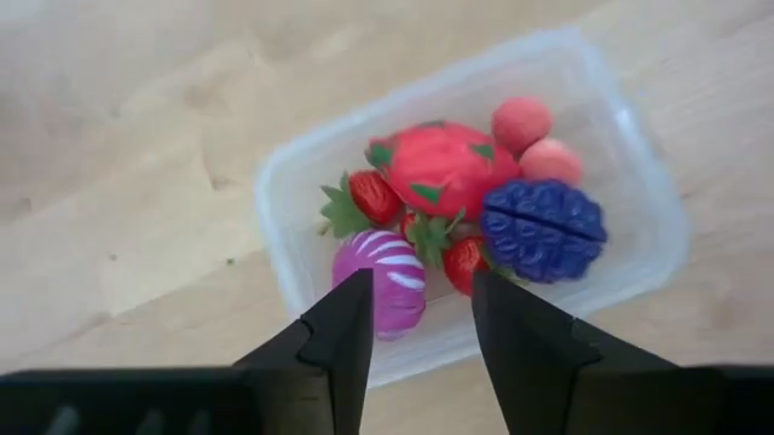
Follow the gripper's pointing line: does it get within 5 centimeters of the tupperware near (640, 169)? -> No
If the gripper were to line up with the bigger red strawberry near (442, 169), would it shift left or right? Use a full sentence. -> For alignment with the bigger red strawberry near (442, 169), the direction of travel is right.
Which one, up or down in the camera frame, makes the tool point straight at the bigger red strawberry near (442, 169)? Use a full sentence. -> Seen from the hand camera, aiming at the bigger red strawberry near (442, 169) calls for a shift up.
